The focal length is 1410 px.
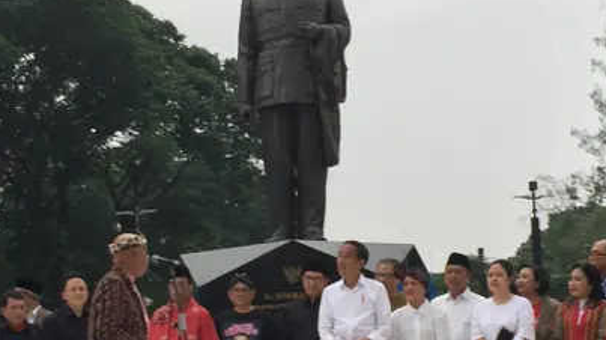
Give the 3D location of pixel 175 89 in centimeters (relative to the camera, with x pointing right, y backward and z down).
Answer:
(-337, -3718, -212)

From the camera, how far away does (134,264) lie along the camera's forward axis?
25.1 feet

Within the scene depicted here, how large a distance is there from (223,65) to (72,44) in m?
8.13

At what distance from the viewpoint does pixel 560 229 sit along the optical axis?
141 ft

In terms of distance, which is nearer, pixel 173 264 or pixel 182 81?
pixel 173 264

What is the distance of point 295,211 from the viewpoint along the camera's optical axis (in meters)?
12.0

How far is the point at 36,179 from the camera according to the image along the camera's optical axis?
3450 centimetres

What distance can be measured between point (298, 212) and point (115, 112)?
23032 millimetres

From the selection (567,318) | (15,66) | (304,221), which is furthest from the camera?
(15,66)

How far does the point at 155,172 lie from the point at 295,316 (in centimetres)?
2687

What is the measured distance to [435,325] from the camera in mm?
8657

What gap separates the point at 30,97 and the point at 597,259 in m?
26.7

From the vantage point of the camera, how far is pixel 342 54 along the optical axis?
12.0m

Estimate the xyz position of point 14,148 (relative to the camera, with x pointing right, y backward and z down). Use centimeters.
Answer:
(-697, -3410, -53)

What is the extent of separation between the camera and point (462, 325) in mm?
8727

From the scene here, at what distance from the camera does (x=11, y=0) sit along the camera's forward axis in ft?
110

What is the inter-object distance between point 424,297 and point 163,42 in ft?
104

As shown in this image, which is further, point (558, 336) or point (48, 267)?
point (48, 267)

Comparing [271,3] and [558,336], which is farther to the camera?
[271,3]

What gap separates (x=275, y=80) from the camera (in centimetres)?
1187

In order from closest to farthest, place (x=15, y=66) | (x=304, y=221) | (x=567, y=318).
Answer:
(x=567, y=318) < (x=304, y=221) < (x=15, y=66)

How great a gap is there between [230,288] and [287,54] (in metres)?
2.50

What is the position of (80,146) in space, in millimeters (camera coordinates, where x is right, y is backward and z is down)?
(-5454, -34591, -571)
